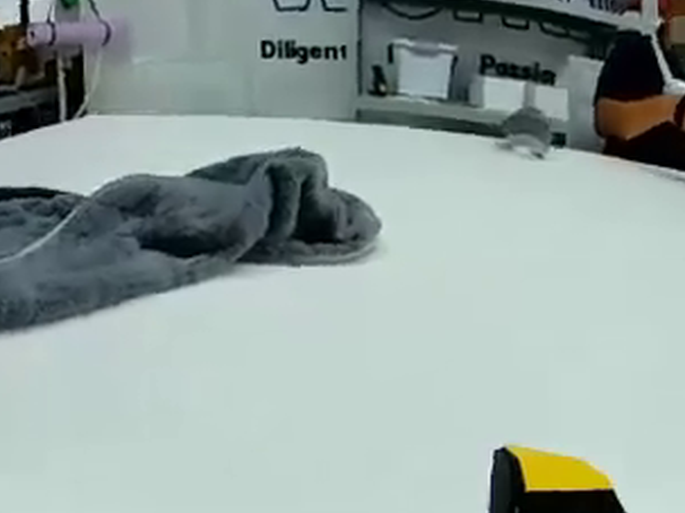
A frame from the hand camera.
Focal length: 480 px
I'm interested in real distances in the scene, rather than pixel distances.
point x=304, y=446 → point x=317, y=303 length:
10.1 centimetres.
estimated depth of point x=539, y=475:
9.1 centimetres.
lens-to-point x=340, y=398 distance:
19.5 centimetres.
